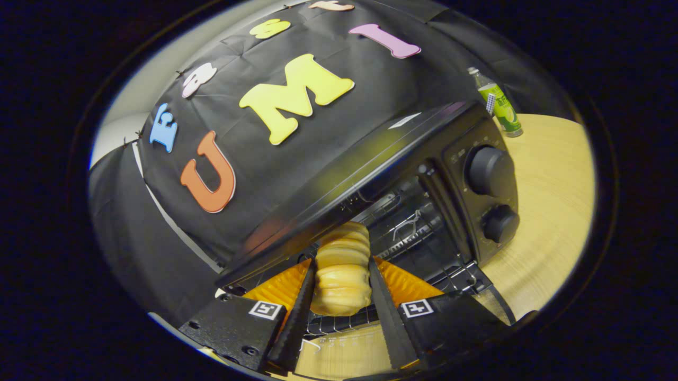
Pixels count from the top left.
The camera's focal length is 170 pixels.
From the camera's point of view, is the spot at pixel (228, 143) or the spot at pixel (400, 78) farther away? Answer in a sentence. That's the spot at pixel (228, 143).
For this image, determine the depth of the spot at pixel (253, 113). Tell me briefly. 469 millimetres or so.
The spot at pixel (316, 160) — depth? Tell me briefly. Somewhere near 479 millimetres.
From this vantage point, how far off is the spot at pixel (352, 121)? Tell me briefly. Depth: 443 millimetres.
